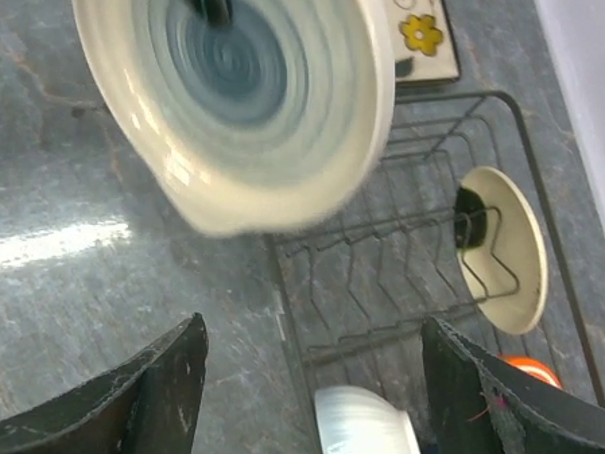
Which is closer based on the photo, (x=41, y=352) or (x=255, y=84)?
(x=255, y=84)

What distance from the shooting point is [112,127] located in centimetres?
47.8

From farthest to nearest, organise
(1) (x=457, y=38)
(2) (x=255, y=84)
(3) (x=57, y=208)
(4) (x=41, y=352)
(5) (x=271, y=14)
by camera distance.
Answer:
(1) (x=457, y=38) > (3) (x=57, y=208) > (4) (x=41, y=352) > (2) (x=255, y=84) > (5) (x=271, y=14)

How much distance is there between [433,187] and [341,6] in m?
0.369

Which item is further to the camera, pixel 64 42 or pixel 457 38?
pixel 457 38

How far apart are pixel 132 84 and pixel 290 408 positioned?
0.301m

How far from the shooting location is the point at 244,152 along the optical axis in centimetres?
30.3

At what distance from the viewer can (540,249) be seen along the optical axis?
400 millimetres

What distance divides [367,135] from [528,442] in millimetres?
177

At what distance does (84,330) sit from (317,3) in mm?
331

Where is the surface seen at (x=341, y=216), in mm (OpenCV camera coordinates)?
(39, -10, 519)

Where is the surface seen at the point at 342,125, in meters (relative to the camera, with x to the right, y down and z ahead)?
(0.019, -0.047, 0.249)

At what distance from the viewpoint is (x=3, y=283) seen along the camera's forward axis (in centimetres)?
42.6

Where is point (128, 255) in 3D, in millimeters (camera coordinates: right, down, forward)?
(-149, 25, 457)

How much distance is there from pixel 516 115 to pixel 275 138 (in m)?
0.281

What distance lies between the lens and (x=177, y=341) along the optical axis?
12.2 cm

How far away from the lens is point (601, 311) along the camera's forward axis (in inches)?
23.11

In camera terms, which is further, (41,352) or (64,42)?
(64,42)

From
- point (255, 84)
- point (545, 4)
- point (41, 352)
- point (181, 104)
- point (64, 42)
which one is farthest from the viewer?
point (545, 4)

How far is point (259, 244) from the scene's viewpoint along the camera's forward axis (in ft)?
1.612

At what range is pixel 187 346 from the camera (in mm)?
127

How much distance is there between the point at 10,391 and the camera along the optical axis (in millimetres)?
410

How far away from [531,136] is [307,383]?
0.387 metres
